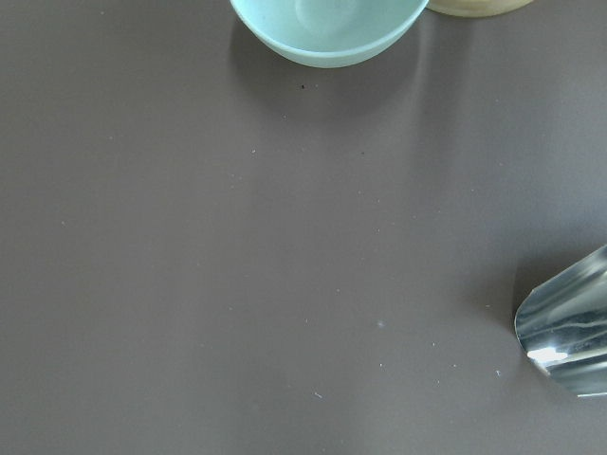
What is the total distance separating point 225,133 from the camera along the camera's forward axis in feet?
1.042

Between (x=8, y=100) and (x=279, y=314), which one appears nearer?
(x=279, y=314)

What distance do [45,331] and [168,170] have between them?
0.485 feet

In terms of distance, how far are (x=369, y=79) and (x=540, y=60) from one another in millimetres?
116

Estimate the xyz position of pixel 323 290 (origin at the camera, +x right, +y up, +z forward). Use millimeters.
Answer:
(13, -44, 301)

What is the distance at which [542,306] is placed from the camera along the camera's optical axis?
10.54 inches

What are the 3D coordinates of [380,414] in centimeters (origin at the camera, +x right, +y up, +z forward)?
(5.0, -12.5, 29.0)

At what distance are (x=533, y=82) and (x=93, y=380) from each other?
37.0 centimetres

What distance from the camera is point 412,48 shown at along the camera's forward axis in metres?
0.308

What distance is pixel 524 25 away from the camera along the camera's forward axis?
0.987ft

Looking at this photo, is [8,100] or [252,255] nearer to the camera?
[252,255]

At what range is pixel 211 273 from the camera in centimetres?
31.0

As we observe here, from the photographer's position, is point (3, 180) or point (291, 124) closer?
point (291, 124)

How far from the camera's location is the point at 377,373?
0.292 m

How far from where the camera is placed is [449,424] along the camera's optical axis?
0.285 metres

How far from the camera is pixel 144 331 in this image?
1.022 ft

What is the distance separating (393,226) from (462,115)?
9.0 centimetres

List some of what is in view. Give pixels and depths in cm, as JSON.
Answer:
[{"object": "metal scoop", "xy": [569, 333], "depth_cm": 25.4}]
